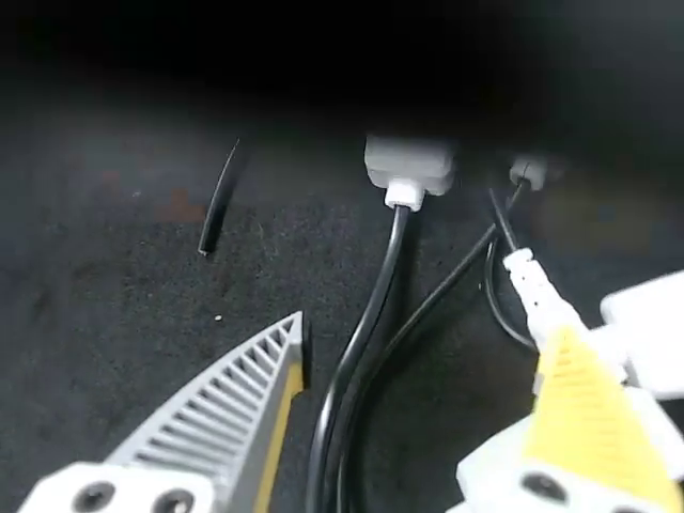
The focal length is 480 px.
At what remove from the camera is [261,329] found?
0.167m

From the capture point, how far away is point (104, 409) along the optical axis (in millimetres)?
171

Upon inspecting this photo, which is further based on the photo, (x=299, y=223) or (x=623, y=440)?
(x=299, y=223)

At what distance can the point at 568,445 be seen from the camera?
85 millimetres

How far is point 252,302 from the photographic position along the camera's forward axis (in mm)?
171

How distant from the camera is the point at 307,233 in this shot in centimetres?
17.3

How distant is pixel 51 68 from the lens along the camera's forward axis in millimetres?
220

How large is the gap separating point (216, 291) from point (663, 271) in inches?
5.65

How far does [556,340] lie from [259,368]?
2.68 inches

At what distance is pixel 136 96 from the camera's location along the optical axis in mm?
207

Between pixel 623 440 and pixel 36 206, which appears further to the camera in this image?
pixel 36 206

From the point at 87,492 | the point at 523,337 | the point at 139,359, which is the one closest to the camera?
the point at 87,492

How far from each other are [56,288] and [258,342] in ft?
0.388

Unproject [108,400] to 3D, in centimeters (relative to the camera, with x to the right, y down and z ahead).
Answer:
(-7.8, 5.3, 17.2)

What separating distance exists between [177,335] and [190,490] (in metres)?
0.108

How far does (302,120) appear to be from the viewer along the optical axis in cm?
18.6

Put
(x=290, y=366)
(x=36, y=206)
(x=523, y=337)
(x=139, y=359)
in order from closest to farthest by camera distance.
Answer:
(x=290, y=366), (x=523, y=337), (x=139, y=359), (x=36, y=206)

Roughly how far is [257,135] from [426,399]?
0.115m

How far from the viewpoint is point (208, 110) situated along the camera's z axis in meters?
0.197

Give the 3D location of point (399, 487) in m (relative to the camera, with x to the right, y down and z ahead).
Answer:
(0.020, 0.070, 0.145)

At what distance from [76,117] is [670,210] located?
0.227 meters

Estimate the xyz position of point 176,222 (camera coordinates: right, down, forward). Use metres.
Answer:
(-0.059, -0.011, 0.186)
